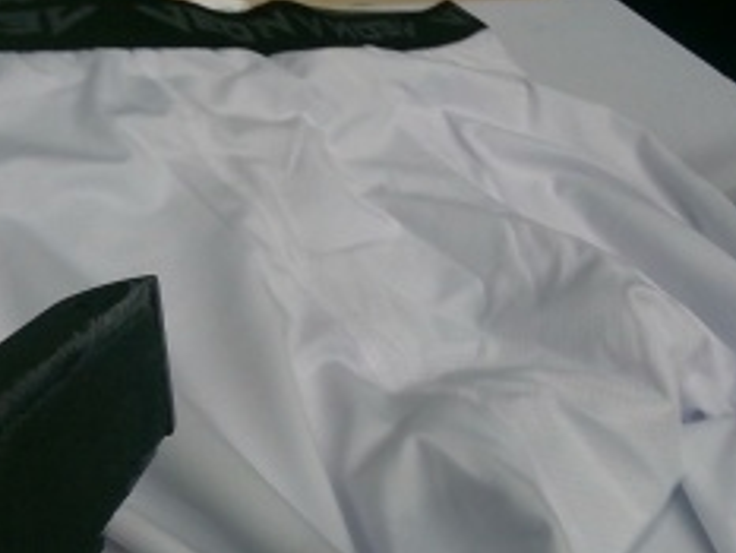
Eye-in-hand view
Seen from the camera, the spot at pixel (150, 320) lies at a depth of 8 centimeters.
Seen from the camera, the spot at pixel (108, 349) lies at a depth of 7 centimeters.
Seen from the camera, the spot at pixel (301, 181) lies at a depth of 26 centimeters.
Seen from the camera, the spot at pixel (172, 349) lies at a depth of 20 centimeters.
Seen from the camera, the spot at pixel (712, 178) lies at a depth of 38 centimeters.
